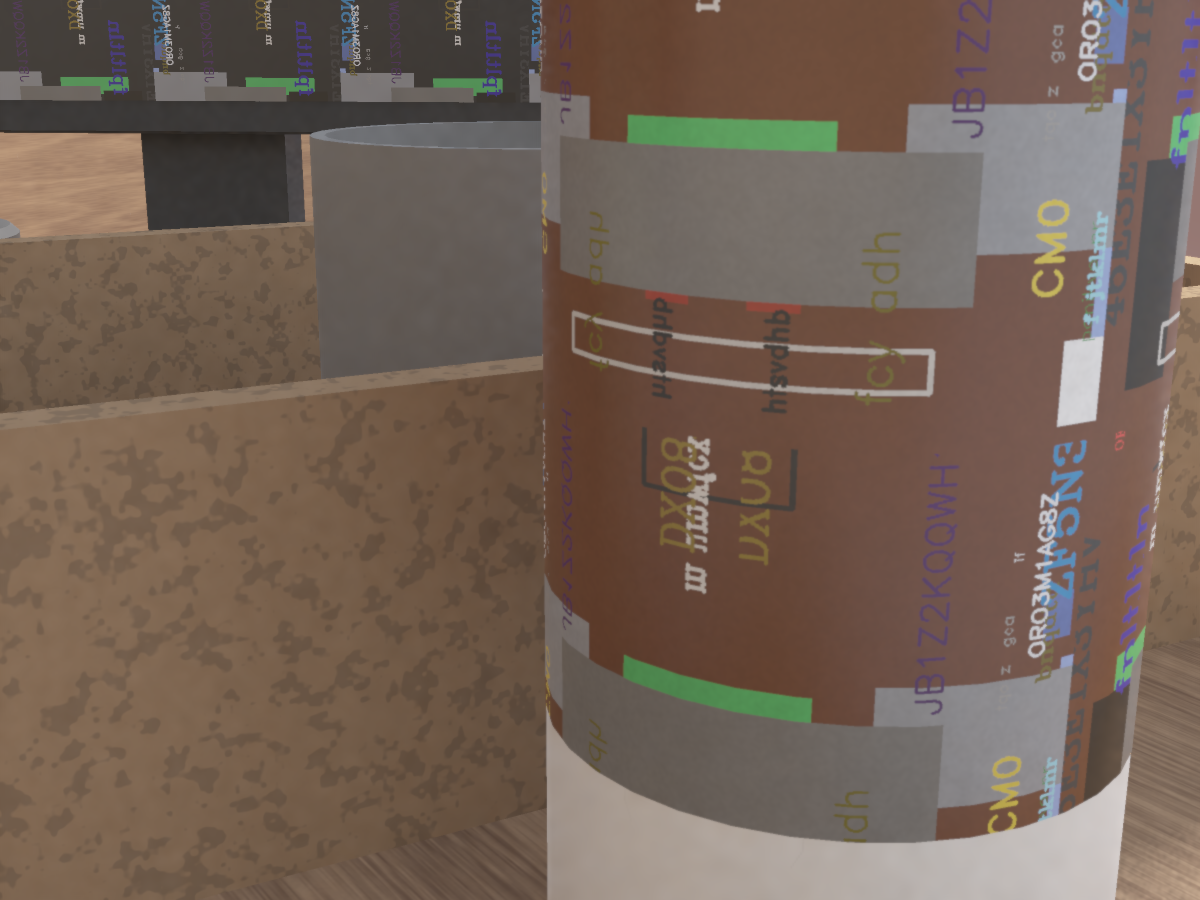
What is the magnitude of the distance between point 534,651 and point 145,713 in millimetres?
61

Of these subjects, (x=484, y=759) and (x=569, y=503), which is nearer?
(x=569, y=503)

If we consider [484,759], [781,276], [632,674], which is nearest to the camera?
[781,276]

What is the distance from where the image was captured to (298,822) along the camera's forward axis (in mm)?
227

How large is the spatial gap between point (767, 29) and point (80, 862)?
151mm

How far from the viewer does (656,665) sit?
166mm

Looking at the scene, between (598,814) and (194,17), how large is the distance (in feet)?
1.439

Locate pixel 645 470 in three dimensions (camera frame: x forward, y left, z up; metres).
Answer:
(0.161, -0.005, -0.002)

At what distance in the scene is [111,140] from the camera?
3368 millimetres

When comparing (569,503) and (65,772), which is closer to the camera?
(569,503)

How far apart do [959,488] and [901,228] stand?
0.090 feet

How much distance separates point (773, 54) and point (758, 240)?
18 millimetres

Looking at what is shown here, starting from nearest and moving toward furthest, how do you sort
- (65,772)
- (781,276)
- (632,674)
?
1. (781,276)
2. (632,674)
3. (65,772)

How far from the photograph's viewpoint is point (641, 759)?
17.0 cm

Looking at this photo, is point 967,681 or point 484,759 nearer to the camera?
point 967,681

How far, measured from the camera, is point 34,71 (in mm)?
547

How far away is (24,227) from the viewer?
3.192 metres

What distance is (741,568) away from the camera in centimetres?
15.7

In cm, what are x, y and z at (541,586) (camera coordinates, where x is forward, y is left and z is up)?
(23.8, 0.9, -2.2)

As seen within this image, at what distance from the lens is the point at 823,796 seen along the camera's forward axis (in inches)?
6.32

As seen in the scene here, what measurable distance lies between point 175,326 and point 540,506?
0.191 m

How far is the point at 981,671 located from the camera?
15.7 centimetres

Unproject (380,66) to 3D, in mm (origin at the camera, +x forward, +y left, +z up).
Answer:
(541, 80, 140)
